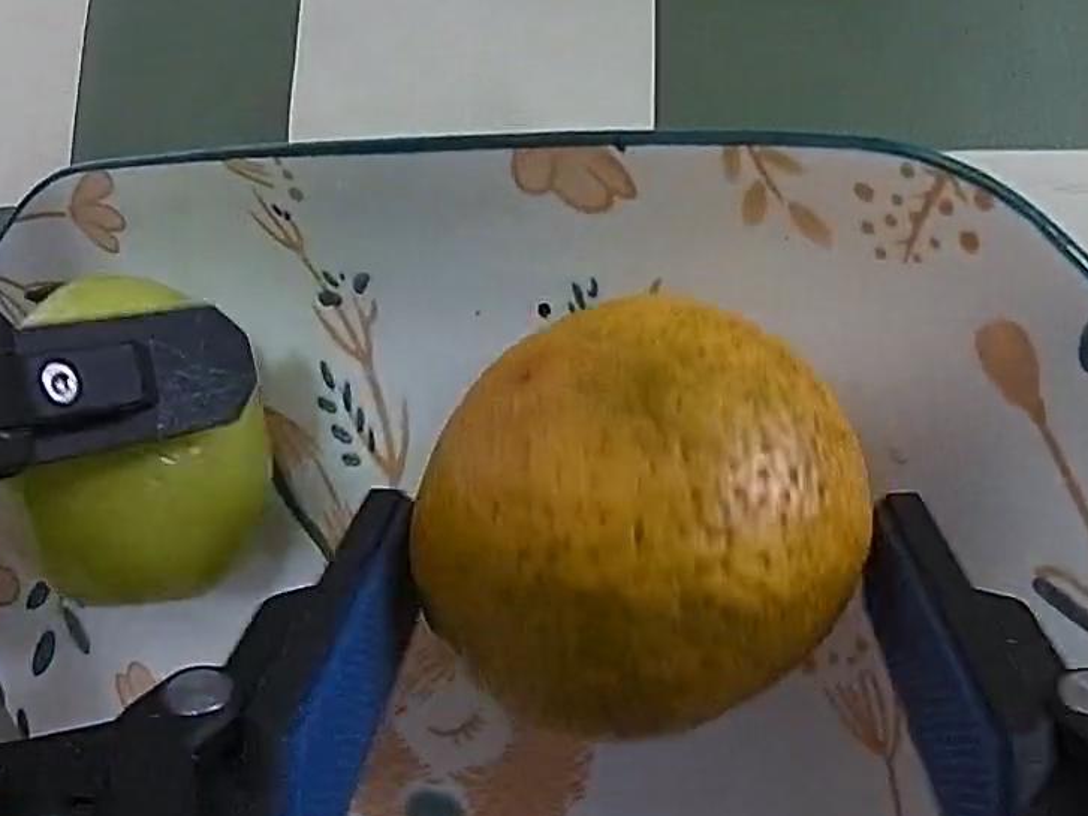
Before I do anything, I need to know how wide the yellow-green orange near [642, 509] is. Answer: Just about 5.0cm.
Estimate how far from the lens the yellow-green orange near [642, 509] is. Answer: Depth: 8.7cm.
